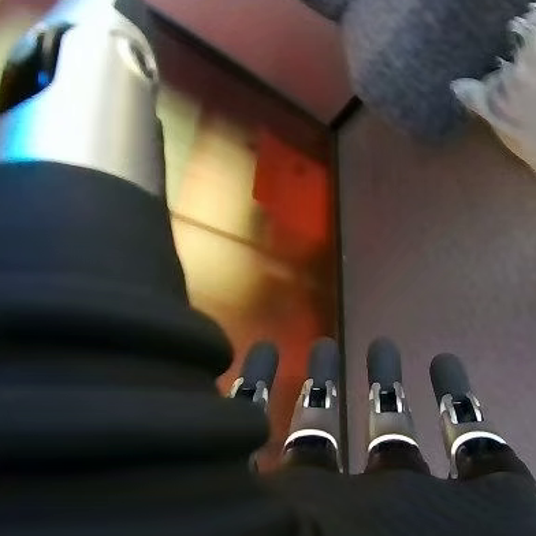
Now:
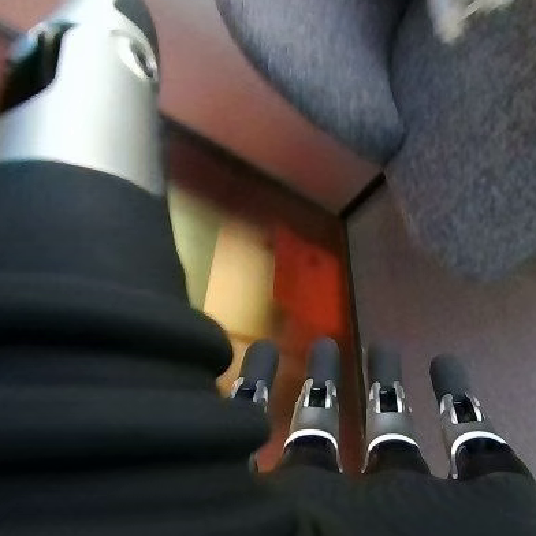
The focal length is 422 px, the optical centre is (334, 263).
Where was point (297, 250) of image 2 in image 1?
[282, 157]
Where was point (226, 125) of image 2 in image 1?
[208, 16]
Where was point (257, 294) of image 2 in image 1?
[236, 194]
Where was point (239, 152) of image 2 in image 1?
[224, 50]
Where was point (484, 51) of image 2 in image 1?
out of view
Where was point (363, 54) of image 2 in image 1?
out of view
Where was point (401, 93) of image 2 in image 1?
out of view
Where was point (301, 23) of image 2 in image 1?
out of view
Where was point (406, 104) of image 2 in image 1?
out of view
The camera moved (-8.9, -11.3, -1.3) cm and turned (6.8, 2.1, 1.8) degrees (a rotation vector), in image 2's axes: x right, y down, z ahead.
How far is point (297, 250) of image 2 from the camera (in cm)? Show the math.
Match in image 1: (282, 157)
Lens distortion: small
Corrected for the turn = (282, 157) rotated by (-6.8, -2.1, -1.8) degrees = (265, 210)
Parallax in y = 210 - 250 = -40 px
Pixels from centre = 210 - 263 = -53 px
Depth = (focal length · move down - pixels from centre · move ahead) / parallax = (422 · (-11.3) - (-53) · (-1.3)) / (-40) = (-4768.6 - 68.9) / (-40) = -4837.5 / (-40) = 120.9 cm
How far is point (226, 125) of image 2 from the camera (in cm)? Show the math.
Match in image 1: (208, 16)
Lens distortion: too large to triangulate
Depth ≈ 126.2 cm
